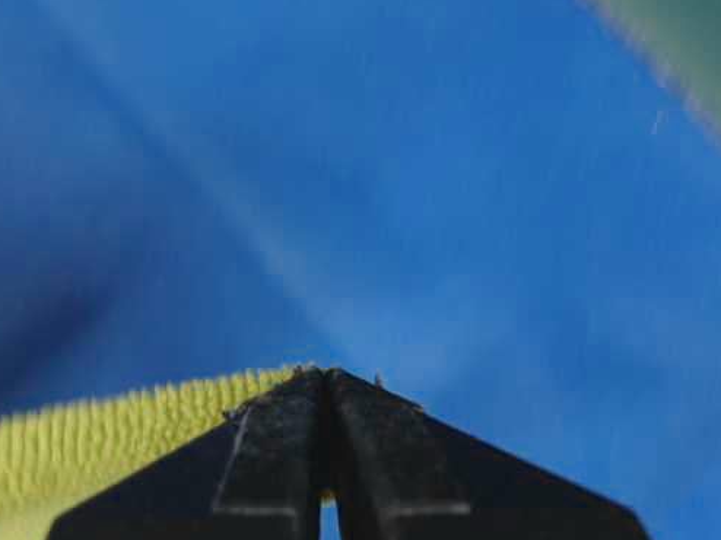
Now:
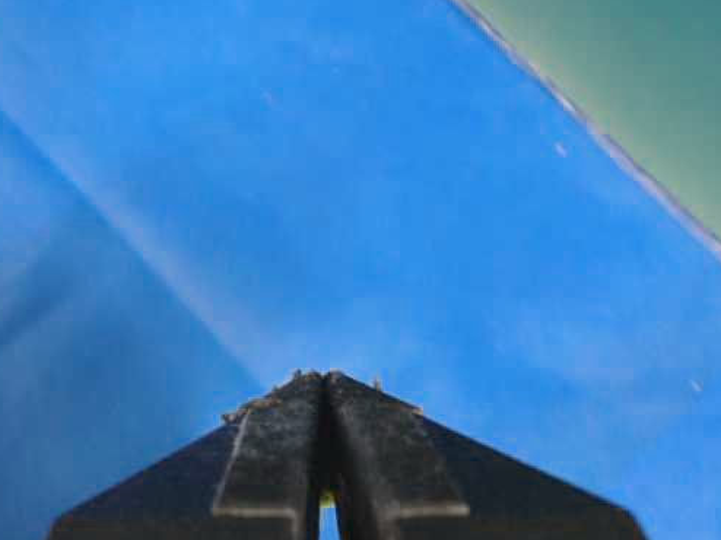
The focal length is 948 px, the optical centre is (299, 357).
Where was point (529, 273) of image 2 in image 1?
[632, 235]
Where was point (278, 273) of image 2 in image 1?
[378, 227]
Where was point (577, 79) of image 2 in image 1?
[688, 39]
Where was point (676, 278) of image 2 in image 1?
out of view
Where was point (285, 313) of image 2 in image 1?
[384, 266]
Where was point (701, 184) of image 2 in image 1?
out of view
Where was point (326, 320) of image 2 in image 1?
[424, 275]
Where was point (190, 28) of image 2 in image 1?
out of view
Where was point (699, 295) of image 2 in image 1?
out of view
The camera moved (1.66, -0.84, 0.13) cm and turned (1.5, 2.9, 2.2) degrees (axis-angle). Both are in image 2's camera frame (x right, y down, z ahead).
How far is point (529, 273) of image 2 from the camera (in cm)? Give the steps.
Match in image 1: (632, 235)
Lens distortion: small
Corrected for the turn = (632, 235) rotated by (-1.5, -2.9, -2.2) degrees = (574, 250)
Disparity in x = 574 − 529 = 45 px
Pixels from centre = 574 − 299 = 275 px
Depth = (focal length × move right − pixels from centre × move ahead) / disparity = (948 × 1.66 − 275 × 0.13) / 45 = (1573.68 − 35.75) / 45 = 1537.93 / 45 = 34.2 cm
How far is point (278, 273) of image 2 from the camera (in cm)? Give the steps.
Match in image 1: (378, 227)
Lens distortion: small
Corrected for the turn = (378, 227) rotated by (-1.5, -2.9, -2.2) degrees = (325, 251)
Disparity in x = 325 − 278 = 47 px
Pixels from centre = 325 − 299 = 26 px
Depth = (focal length × move right − pixels from centre × move ahead) / disparity = (948 × 1.66 − 26 × 0.13) / 47 = (1573.68 − 3.38) / 47 = 1570.3 / 47 = 33.4 cm
